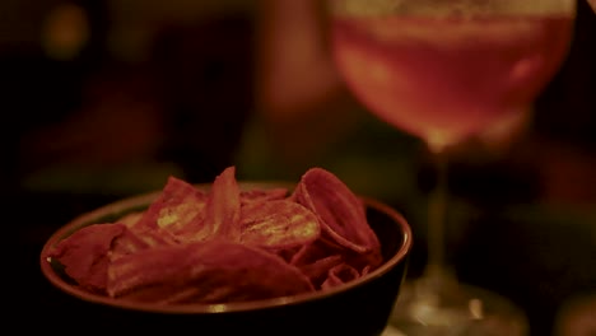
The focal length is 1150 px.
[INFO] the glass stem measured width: 0.8cm.
